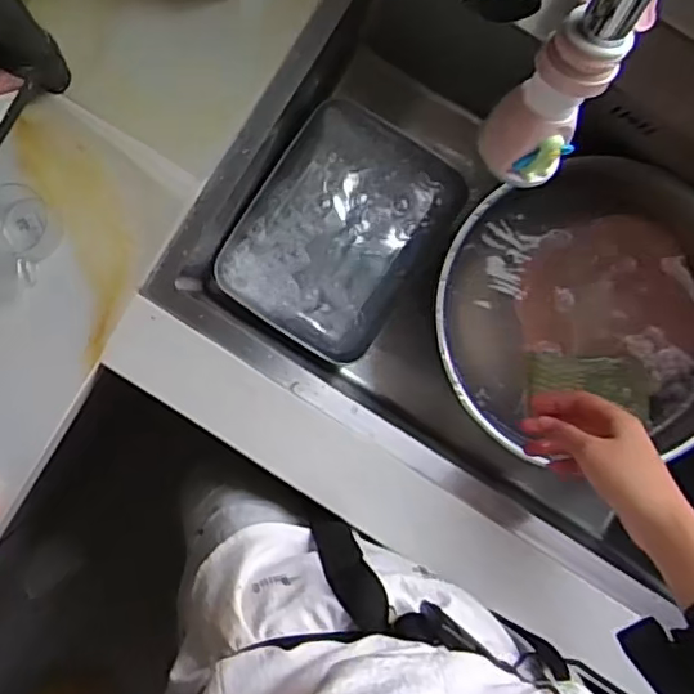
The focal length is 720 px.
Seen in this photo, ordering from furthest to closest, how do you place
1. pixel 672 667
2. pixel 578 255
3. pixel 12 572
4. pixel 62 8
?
pixel 12 572 → pixel 578 255 → pixel 62 8 → pixel 672 667

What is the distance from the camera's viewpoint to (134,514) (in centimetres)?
131.4

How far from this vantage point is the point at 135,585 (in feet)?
4.29

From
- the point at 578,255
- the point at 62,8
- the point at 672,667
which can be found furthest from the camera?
the point at 578,255

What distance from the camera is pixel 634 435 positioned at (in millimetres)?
592

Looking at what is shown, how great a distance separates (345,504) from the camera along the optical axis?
25.59 inches

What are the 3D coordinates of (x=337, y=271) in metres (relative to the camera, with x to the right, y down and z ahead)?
(-0.018, -0.091, 0.848)

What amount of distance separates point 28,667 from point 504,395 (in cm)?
105.6

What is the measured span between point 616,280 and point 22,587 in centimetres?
113.9

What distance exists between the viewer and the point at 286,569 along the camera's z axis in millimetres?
544

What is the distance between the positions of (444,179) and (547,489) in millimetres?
384

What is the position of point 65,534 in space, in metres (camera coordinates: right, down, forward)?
(-0.539, 0.353, 1.307)

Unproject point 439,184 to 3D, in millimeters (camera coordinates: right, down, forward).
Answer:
(97, -188, 840)

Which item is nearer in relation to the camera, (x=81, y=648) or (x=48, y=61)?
(x=48, y=61)

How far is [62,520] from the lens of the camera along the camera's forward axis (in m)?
1.30

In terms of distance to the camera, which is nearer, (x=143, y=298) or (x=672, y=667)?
(x=672, y=667)

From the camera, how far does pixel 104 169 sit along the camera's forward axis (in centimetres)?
60.3

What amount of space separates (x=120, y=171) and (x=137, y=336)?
148mm

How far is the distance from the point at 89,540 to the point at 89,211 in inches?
35.00

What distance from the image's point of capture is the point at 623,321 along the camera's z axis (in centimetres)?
82.7

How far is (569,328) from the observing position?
825 mm

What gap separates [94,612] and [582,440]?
3.463 ft

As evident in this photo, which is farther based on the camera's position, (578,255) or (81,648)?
(81,648)
